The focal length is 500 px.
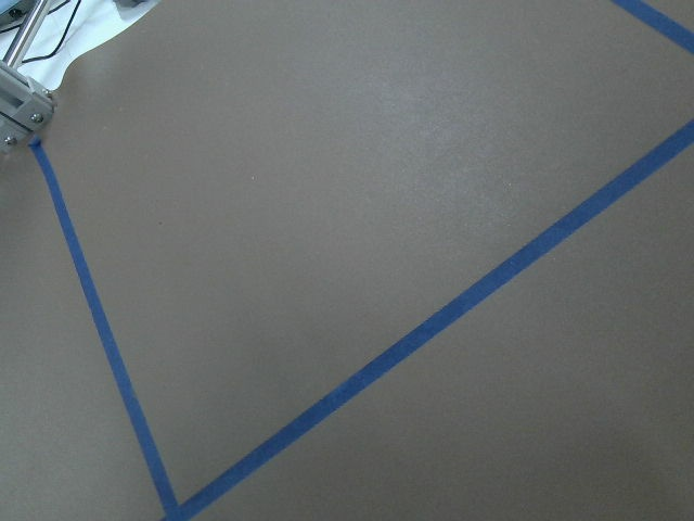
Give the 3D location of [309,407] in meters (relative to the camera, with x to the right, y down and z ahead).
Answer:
(-0.022, 0.085, 0.286)

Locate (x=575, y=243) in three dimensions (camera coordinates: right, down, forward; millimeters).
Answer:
(120, -8, 263)

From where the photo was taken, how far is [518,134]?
0.294 metres

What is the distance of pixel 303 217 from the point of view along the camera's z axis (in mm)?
330

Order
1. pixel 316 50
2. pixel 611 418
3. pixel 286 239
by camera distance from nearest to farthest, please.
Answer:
1. pixel 611 418
2. pixel 286 239
3. pixel 316 50

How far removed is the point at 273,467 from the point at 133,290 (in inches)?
6.62

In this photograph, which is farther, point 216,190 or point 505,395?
point 216,190

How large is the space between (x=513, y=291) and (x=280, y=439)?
0.154 m

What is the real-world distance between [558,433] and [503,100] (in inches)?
7.57

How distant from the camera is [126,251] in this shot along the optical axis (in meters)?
0.378

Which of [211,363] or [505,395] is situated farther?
[211,363]

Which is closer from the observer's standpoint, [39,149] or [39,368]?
[39,368]

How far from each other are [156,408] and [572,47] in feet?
1.125

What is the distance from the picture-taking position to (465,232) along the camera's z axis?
0.286 m

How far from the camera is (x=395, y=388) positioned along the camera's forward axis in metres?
0.272

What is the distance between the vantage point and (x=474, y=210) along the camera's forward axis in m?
0.289

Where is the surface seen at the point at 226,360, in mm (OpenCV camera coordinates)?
(-77, 65, 316)

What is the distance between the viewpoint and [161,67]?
43.3 centimetres

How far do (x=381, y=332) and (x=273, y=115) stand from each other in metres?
0.185

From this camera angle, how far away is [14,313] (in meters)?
0.401

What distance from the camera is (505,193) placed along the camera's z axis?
28.6 centimetres

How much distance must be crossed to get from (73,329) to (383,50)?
30.4 cm

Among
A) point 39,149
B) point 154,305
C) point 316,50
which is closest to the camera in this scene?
point 154,305
